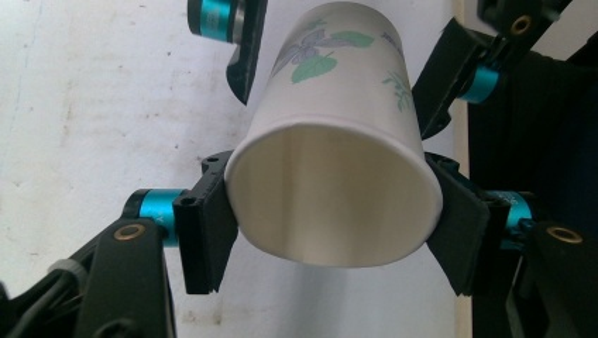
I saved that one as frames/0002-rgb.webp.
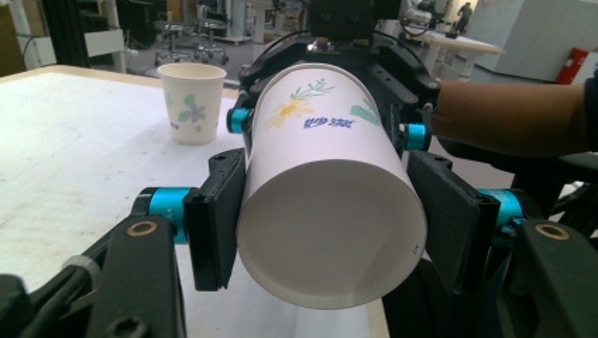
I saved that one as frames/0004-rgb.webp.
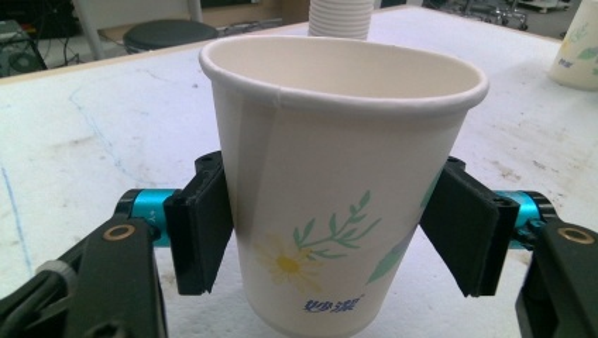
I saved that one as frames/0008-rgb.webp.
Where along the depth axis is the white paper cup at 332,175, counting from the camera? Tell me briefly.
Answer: Close to 2.5 in.
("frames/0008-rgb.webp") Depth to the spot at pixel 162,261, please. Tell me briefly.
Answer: Roughly 5.4 in from the viewpoint.
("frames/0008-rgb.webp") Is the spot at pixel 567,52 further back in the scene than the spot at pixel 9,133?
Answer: Yep.
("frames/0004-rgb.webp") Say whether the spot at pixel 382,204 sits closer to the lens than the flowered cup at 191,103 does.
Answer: Yep.
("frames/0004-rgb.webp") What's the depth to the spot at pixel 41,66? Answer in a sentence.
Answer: The depth is 69.3 in.
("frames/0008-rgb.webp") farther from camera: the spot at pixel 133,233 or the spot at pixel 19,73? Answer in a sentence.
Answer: The spot at pixel 19,73 is more distant.
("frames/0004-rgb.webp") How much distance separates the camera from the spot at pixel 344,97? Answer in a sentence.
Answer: I'd say 4.2 in.
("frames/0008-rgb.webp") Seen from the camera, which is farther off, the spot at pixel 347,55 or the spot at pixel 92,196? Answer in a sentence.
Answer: The farther one is the spot at pixel 92,196.
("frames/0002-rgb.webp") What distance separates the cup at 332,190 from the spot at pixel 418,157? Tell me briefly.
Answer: Close to 0.9 in.
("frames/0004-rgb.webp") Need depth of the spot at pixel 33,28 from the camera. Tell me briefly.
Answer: Around 67.7 in.
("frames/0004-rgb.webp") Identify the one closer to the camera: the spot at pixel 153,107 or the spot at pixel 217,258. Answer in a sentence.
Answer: The spot at pixel 217,258 is the nearer one.
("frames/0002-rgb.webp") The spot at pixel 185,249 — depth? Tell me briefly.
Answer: Looks like 3.0 in.
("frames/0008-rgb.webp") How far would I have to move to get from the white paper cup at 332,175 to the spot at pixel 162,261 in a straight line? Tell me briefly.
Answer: Somewhere around 4.2 in.
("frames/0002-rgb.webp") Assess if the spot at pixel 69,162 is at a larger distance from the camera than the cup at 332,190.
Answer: Yep.
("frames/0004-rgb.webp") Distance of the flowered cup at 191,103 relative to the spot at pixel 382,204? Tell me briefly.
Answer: About 11.7 in, straight-line.
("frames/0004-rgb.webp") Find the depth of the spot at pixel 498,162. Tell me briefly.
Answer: Roughly 15.9 in from the viewpoint.
